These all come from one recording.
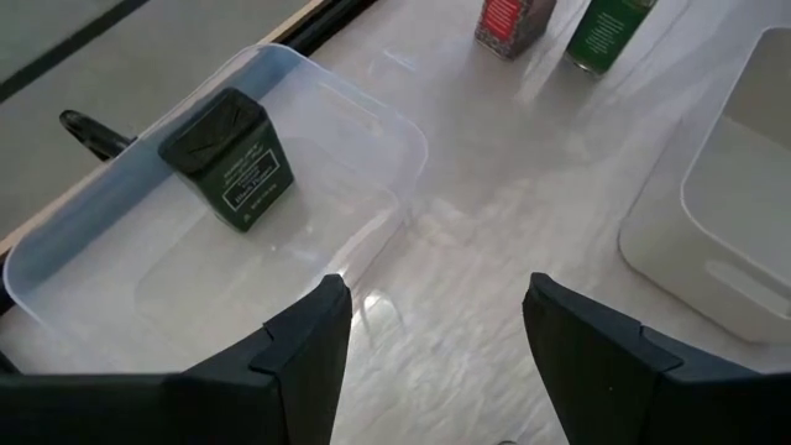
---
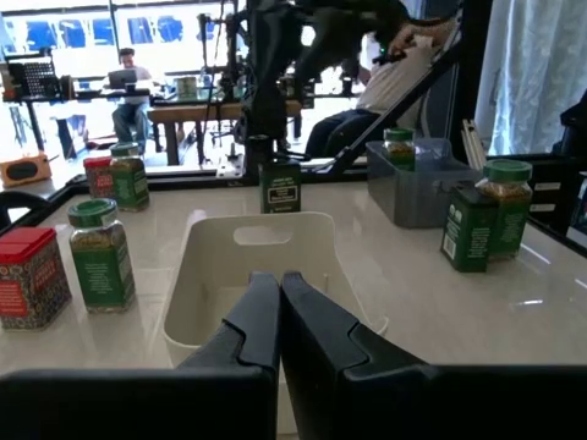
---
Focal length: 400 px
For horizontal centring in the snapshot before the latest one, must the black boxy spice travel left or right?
right
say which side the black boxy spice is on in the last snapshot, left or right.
right
